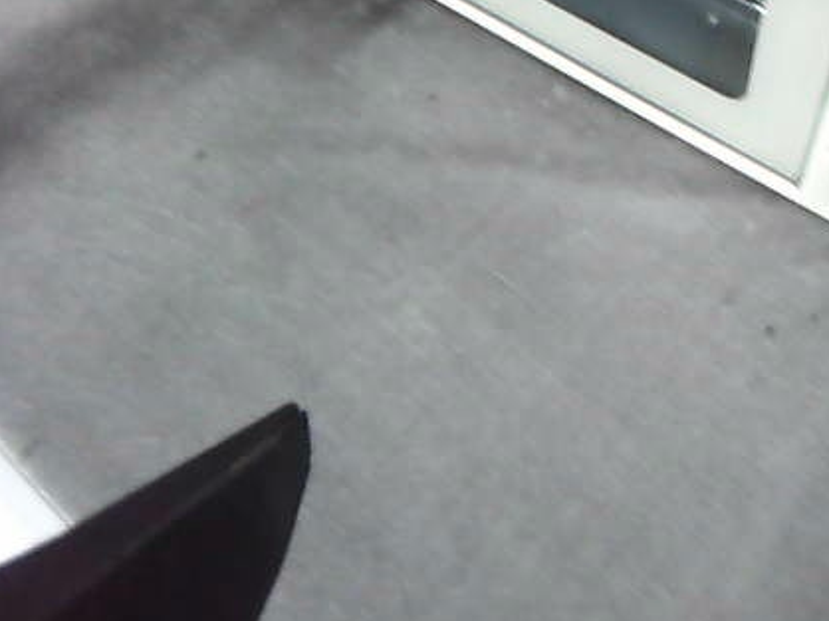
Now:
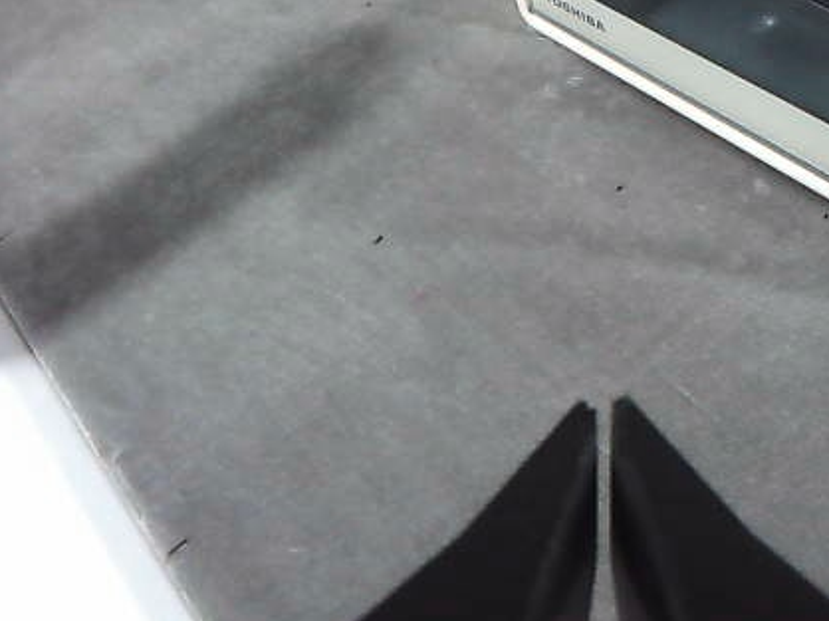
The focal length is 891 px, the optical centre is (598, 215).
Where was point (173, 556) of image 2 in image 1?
[27, 457]
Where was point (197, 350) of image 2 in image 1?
[24, 270]
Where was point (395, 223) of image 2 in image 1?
[216, 138]
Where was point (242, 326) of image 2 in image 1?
[69, 245]
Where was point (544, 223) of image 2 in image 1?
[363, 133]
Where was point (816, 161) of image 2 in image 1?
[604, 67]
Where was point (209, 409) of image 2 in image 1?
[44, 325]
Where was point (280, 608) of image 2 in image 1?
hidden
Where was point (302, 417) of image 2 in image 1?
[139, 325]
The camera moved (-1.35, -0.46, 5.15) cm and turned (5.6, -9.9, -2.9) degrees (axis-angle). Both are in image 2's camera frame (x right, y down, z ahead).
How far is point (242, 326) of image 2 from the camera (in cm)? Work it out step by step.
Match in image 1: (69, 245)
Lens distortion: small
Without the rotation = (69, 245) rotated by (-5.6, 9.9, 2.9) degrees = (254, 306)
Shift in y = 306 - 326 = -20 px
Pixels from centre = 306 - 215 = 91 px
Depth = (focal length × move down - pixels from centre × move ahead) / shift = (891 × (-0.46) - 91 × 5.15) / (-20) = (-409.86 - 468.65) / (-20) = -878.51 / (-20) = 43.9 cm
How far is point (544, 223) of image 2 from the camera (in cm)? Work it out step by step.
Match in image 1: (363, 133)
Lens distortion: small
Without the rotation = (363, 133) rotated by (-5.6, 9.9, 2.9) degrees = (525, 214)
Shift in x = 525 - 544 = -19 px
Pixels from centre = 525 - 598 = -73 px
Depth = (focal length × move right - pixels from centre × move ahead) / shift = (891 × (-1.35) - (-73) × 5.15) / (-19) = (-1202.85 - (-375.95)) / (-19) = -826.9 / (-19) = 43.5 cm
